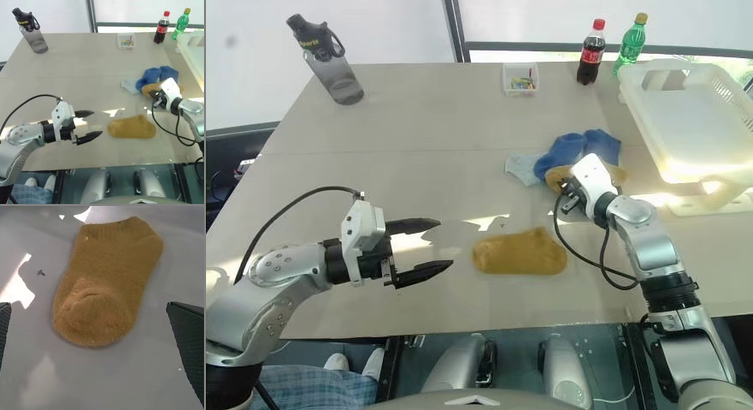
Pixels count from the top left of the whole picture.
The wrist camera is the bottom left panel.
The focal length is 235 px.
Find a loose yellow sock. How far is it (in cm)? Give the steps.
Position in the image: (105, 286)
Edge pixels: (68, 265), (143, 295)
Size in the image = √((143 - 68)² + (295 - 265)²) = 81 px
Actual size ≈ 7.7 cm
Distance from the camera = focal length · actual size / size in the image = 235 · 7.7 / 81 = 22.3 cm
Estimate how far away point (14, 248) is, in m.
0.252
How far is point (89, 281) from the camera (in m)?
0.216
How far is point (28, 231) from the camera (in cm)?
27.3
